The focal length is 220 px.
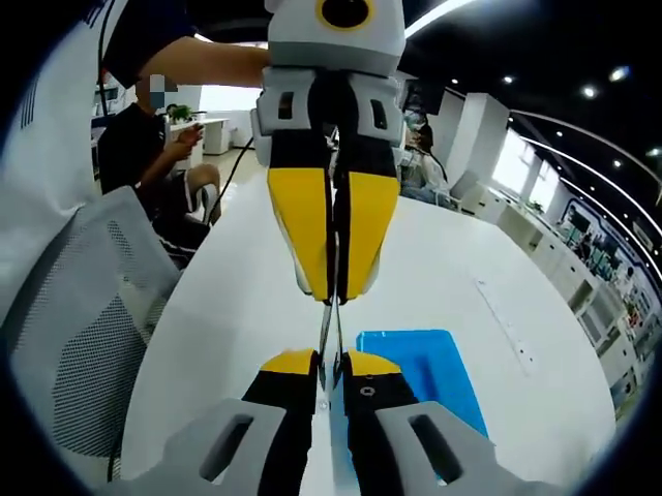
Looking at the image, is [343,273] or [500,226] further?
[500,226]

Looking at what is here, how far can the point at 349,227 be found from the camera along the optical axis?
76mm

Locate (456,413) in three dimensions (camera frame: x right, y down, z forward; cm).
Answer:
(13.7, 17.8, 16.3)

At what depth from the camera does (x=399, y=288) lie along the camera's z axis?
35.8cm

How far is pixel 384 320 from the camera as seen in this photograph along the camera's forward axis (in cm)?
29.6

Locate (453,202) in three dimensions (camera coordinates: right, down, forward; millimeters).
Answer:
(1283, -544, 2031)

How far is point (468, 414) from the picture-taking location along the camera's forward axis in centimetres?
14.9

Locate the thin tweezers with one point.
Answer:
[331, 315]

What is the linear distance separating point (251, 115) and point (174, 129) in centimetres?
311.4

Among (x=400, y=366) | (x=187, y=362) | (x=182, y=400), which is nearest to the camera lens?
(x=182, y=400)

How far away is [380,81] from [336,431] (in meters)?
0.283

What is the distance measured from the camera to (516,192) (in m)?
3.641

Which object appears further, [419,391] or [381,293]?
[381,293]

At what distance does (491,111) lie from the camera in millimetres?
2575

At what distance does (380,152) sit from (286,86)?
2.46 inches

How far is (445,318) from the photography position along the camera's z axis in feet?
1.045

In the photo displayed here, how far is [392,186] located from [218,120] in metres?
4.187

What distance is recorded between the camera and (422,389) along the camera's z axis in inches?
8.22
